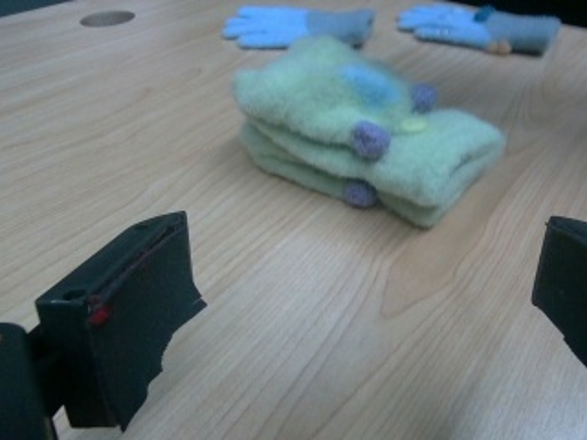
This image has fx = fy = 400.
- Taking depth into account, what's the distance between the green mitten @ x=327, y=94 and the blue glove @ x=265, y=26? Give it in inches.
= 8.4
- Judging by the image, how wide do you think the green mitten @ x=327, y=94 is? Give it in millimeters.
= 69
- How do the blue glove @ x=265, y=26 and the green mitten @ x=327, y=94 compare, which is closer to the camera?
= green mitten
